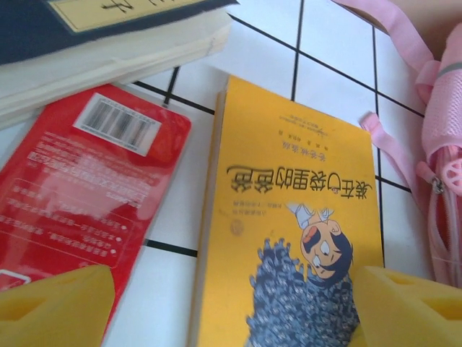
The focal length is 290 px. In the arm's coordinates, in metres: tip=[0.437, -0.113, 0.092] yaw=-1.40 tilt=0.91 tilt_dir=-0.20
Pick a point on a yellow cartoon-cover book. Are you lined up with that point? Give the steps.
Yellow cartoon-cover book: pixel (289, 195)
Spot straight below the gripper: (173, 281)
Offset right in the image ≈ 0.070 m
Offset up in the image ≈ 0.055 m
Image right, in the arm's axes = (cos(yaw), sin(yaw)) = (cos(-1.40), sin(-1.40)) = (0.170, -0.985)
Image up, in the arm's axes = (-sin(yaw), cos(yaw)) = (0.985, 0.170)
Move = offset right × image right + offset up × image up = 0.070 × (0.170, -0.985) + 0.055 × (0.985, 0.170) = (0.066, -0.060) m
Target = tip + move = (0.437, -0.113) + (0.066, -0.060) = (0.503, -0.173) m
Length of the move = √(0.066² + (-0.060)²) = 0.089 m
Lined up (within 0.02 m)? 0.089 ≥ 0.02, so no
